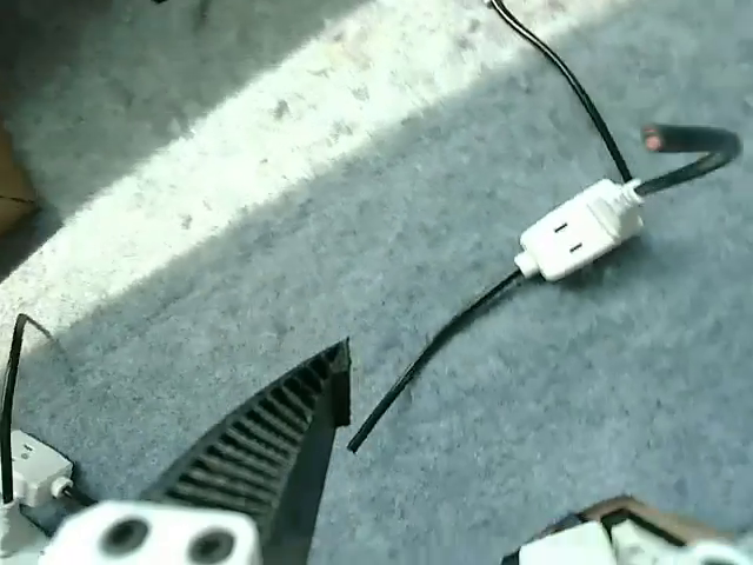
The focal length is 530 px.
**Question:** Does the plug at 586,226 surpass 6 centimetres in width? (yes/no)
**Answer:** no

**Question:** Please report the distance between the lens and the cardboard box at 17,193. (Unit: centimeters)
**Answer:** 32 centimetres

